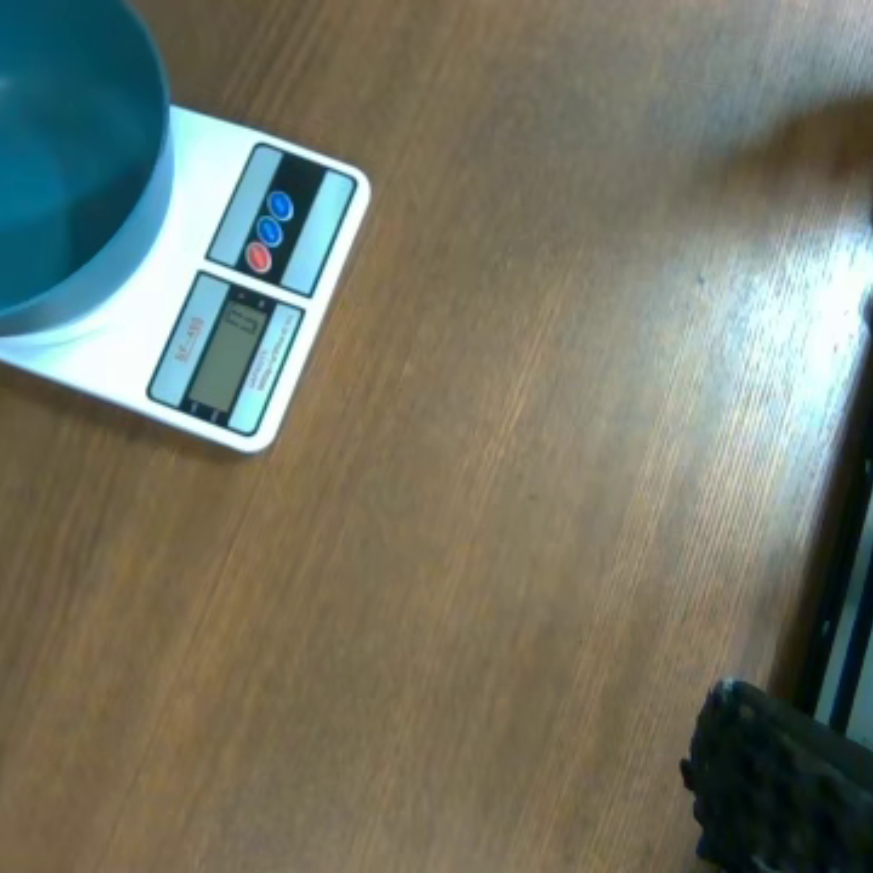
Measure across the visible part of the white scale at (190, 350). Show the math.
Real size ~ 15.3 cm
Edge pixels: (113, 402), (221, 121)
Apparent size = sqrt((221 - 113)**2 + (402 - 121)**2) = 301 px
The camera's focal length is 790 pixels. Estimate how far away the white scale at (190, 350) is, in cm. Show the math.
Distance from the camera = focal length * real size / apparent size = 790 * 15.3 / 301 = 40.2 cm
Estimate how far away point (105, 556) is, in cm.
37.7
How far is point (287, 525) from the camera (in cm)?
37.4
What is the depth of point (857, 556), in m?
0.34
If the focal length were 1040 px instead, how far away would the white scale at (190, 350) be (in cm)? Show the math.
Distance from the camera = focal length * real size / apparent size = 1040 * 15.3 / 301 = 52.9 cm
